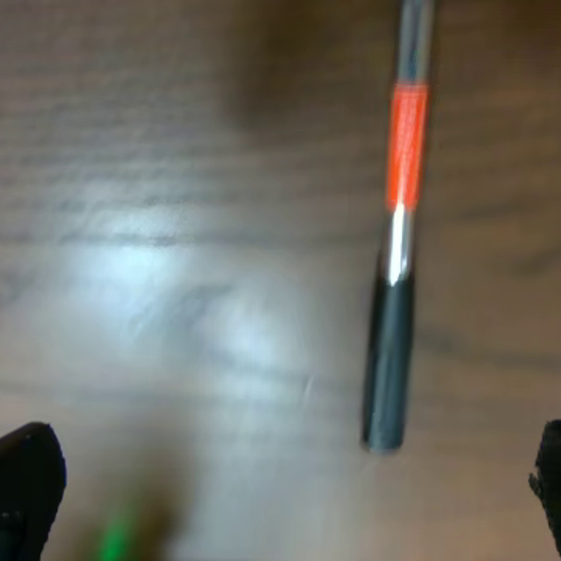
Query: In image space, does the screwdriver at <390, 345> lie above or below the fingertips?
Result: above
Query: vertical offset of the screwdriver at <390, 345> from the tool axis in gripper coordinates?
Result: down: 2.3 centimeters
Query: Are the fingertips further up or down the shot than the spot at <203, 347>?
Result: down
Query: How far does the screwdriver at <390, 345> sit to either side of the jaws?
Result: right: 3.5 centimeters
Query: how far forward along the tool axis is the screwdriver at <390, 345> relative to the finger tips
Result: 7.9 centimeters
